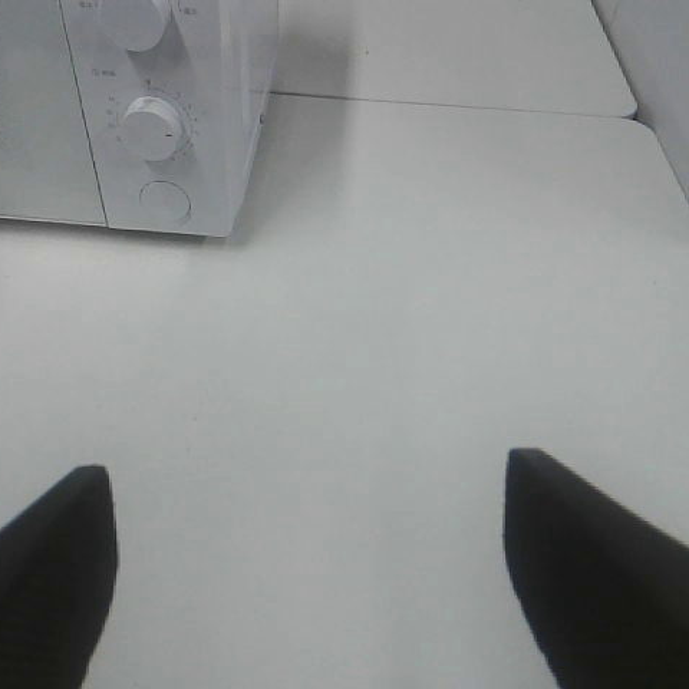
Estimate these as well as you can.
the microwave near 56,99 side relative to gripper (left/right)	left
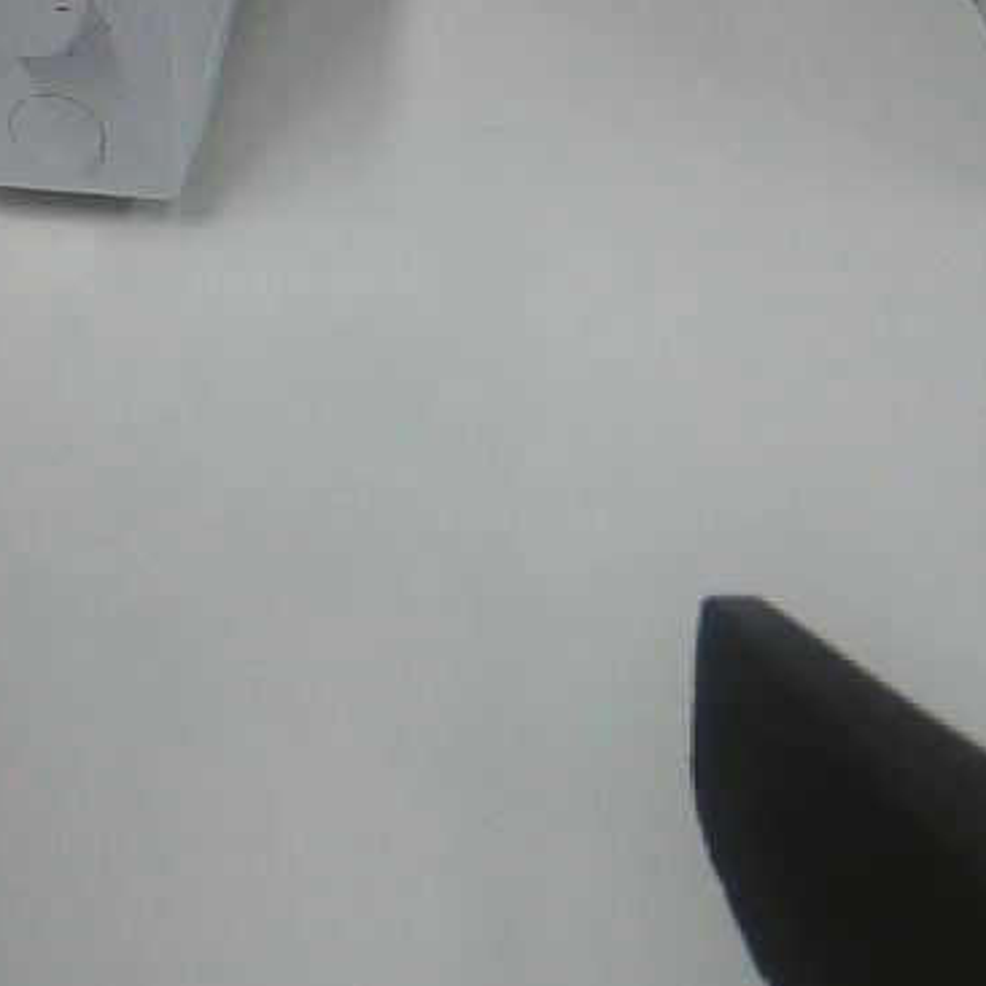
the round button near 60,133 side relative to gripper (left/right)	left
